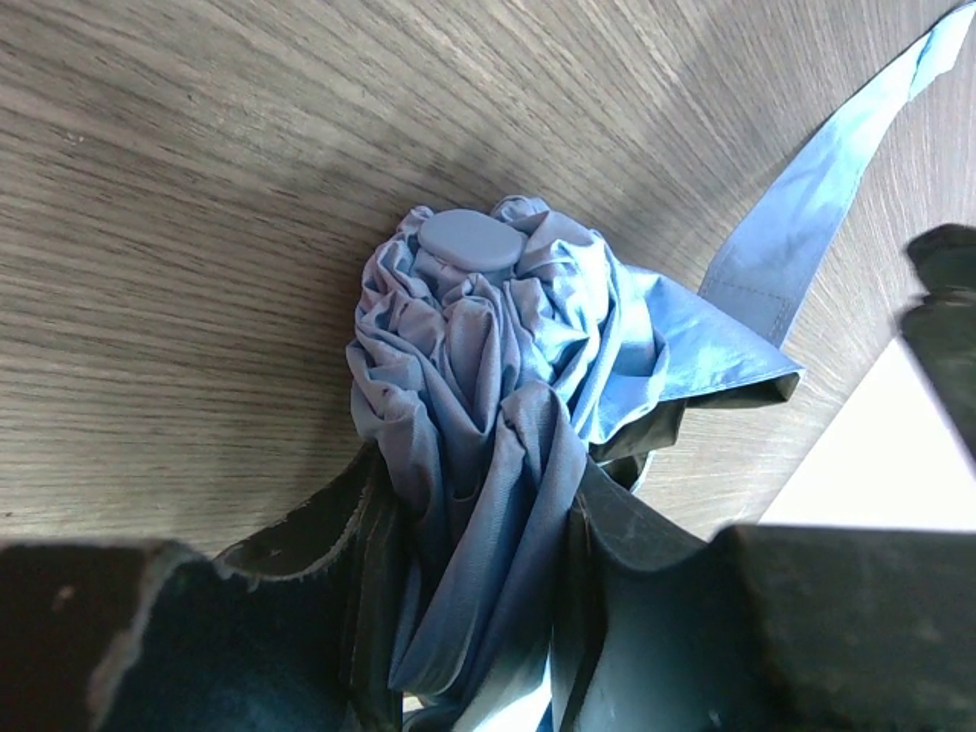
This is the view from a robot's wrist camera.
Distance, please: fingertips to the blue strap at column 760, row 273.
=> 0.138 metres
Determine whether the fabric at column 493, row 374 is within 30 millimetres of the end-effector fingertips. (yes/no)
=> No
